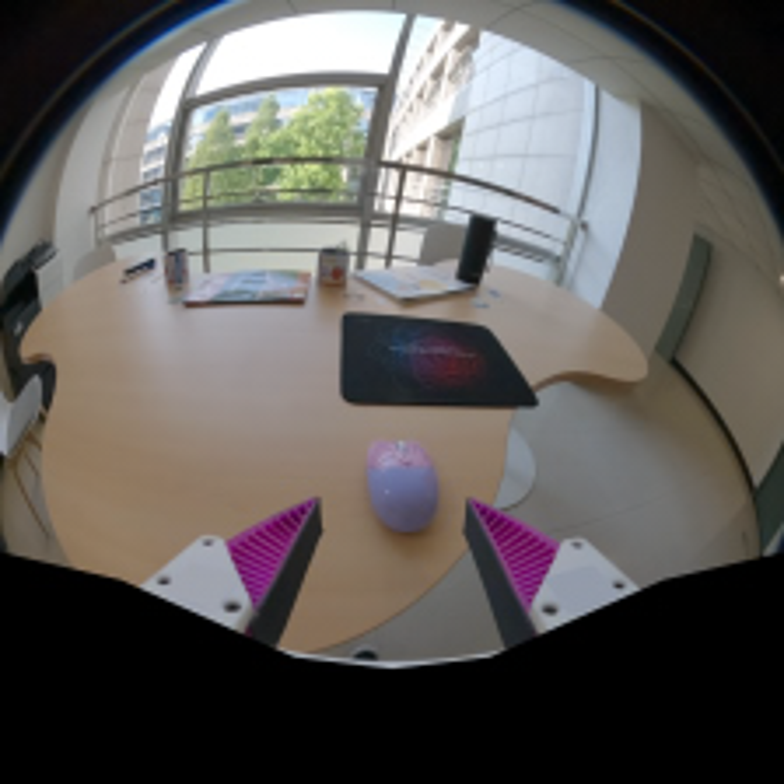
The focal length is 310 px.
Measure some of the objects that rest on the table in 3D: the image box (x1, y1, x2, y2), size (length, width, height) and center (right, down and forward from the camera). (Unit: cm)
purple computer mouse: [368, 441, 438, 532], [9.1, 6.0, 3.5], [0.8, 8.6, 27.4] cm

